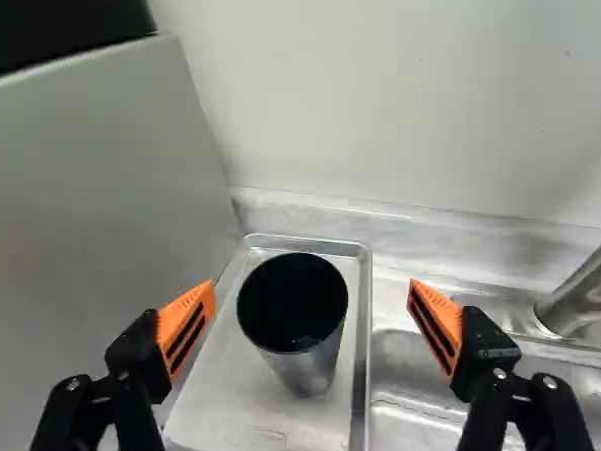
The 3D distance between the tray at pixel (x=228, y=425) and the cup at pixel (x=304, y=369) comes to 143 mm.
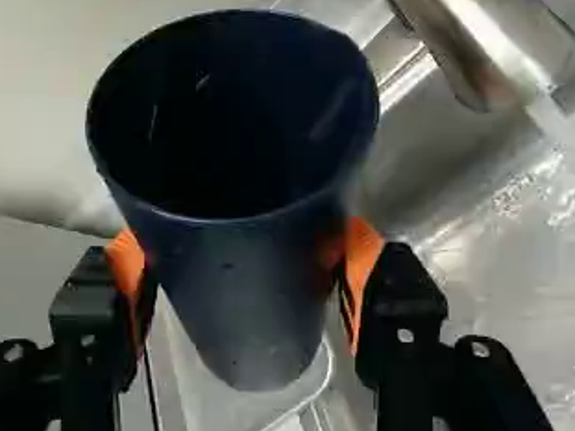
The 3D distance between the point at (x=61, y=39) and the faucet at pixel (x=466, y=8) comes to 396 mm.
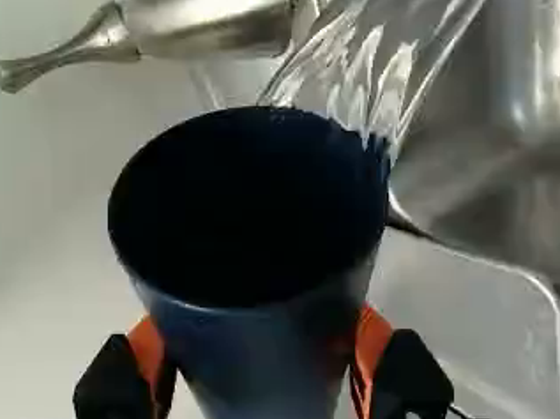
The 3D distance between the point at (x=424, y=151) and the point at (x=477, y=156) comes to 65 mm.
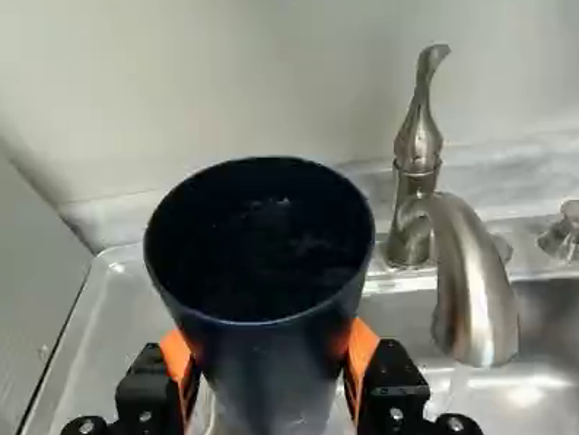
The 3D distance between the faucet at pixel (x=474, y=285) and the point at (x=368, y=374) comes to 121 mm.
